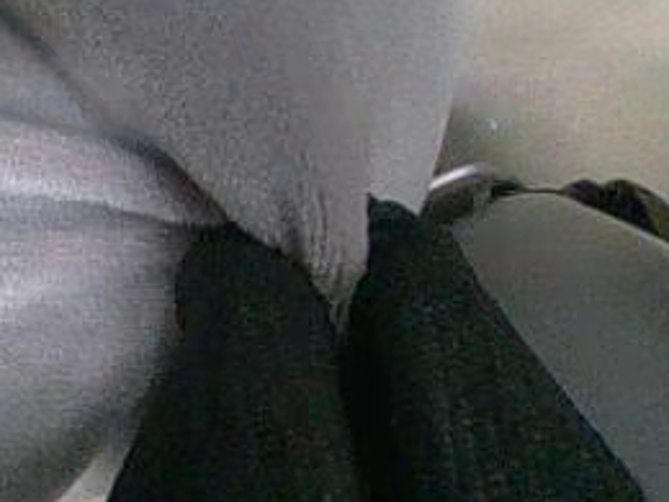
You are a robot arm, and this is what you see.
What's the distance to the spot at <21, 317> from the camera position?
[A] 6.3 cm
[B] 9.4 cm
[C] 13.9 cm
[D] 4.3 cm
B
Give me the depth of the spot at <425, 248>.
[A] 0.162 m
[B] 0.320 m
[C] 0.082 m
C
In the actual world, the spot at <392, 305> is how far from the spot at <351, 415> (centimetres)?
0.8 cm
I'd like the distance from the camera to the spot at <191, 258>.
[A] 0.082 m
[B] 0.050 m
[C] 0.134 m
A
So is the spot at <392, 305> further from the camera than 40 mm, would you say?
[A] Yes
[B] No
A
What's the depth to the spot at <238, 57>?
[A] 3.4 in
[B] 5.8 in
A
